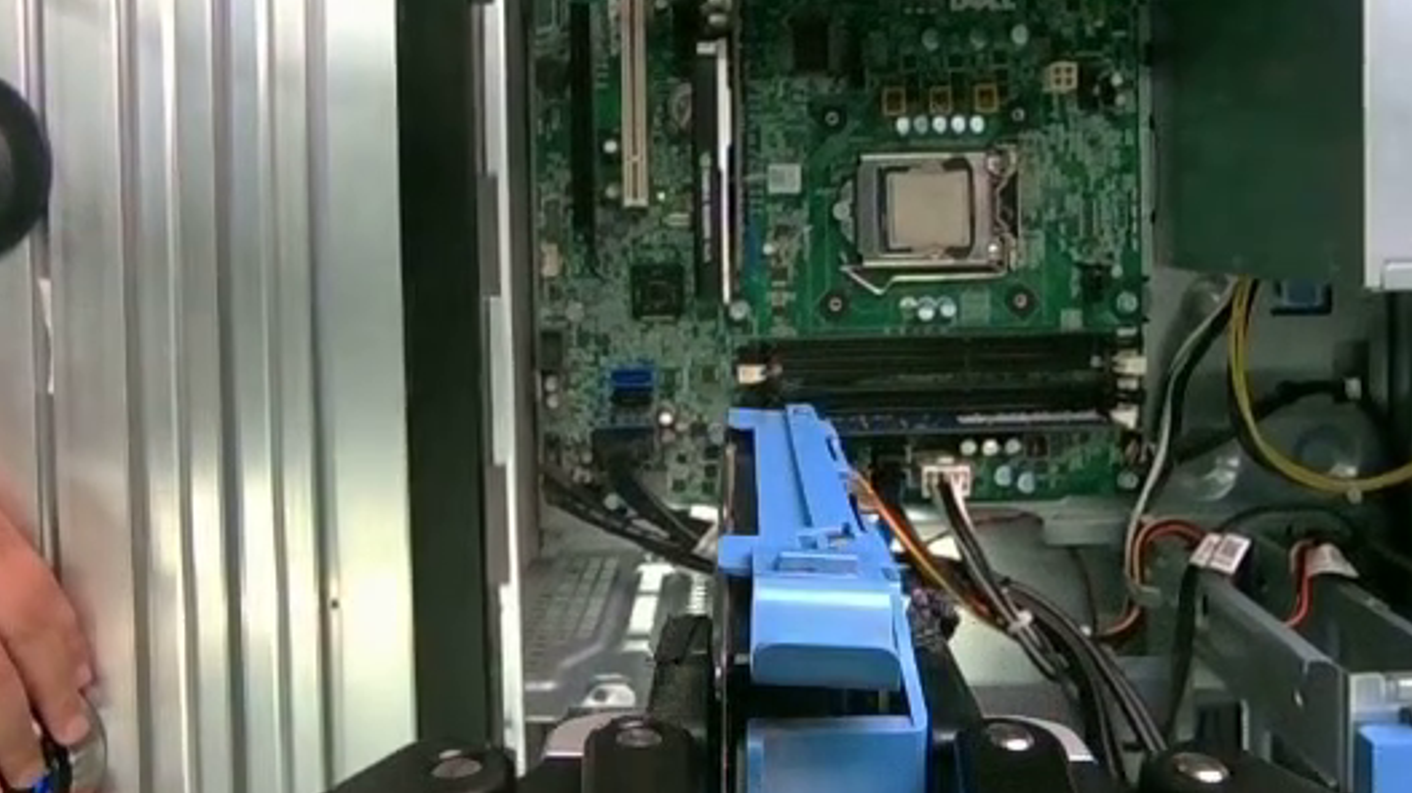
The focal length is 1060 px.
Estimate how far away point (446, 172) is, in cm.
27.1
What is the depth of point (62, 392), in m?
0.446
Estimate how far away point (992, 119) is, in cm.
42.6
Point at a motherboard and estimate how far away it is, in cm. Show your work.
Location: (837, 183)
Endpoints: (534, 202), (1142, 202)
Size in the image = 1142 - 534 = 608 px
Real size ≈ 24.5 cm
Distance = focal length · real size / size in the image = 1060 · 24.5 / 608 = 42.7 cm
